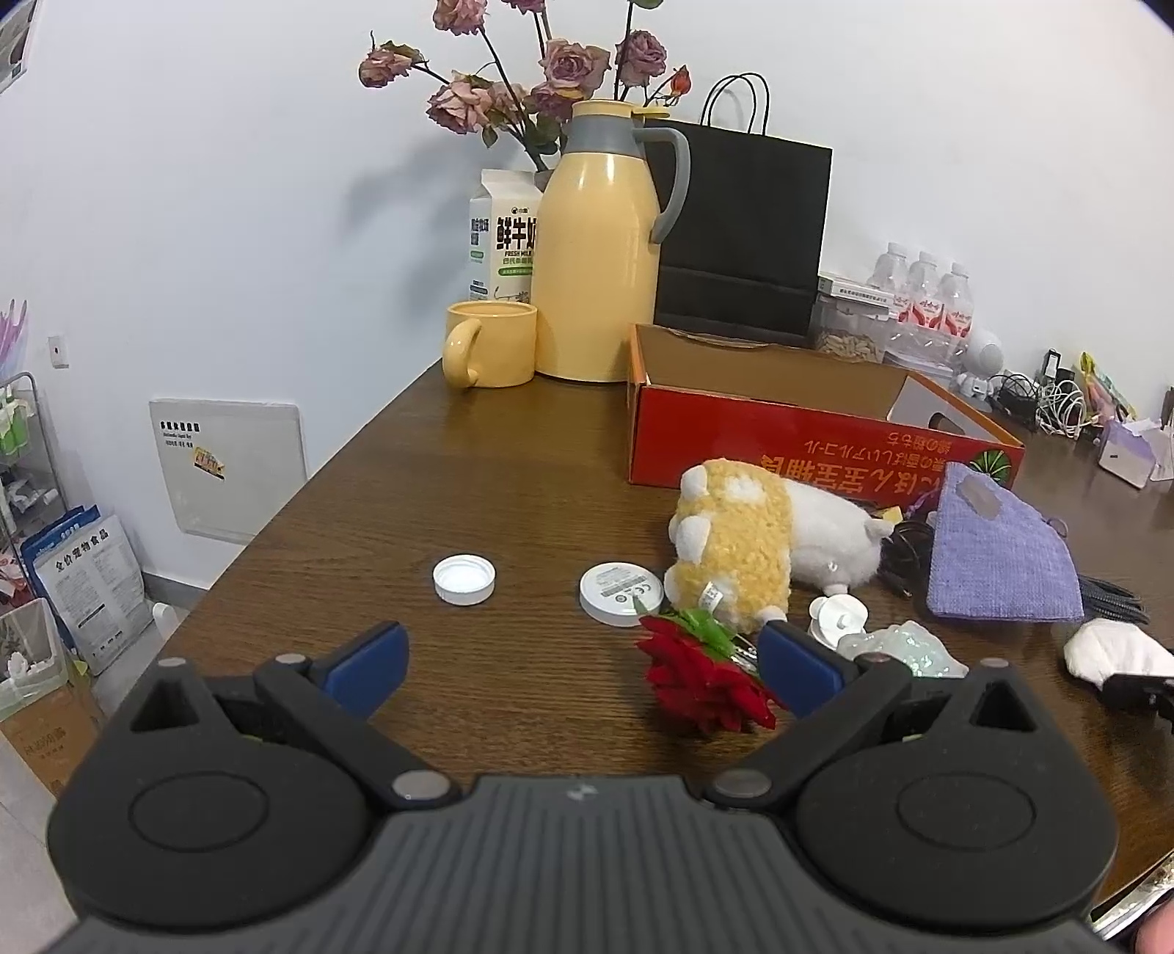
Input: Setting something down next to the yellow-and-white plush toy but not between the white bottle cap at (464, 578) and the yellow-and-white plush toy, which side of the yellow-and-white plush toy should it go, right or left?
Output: Right
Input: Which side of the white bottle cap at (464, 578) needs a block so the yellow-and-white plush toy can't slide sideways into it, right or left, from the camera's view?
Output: Right
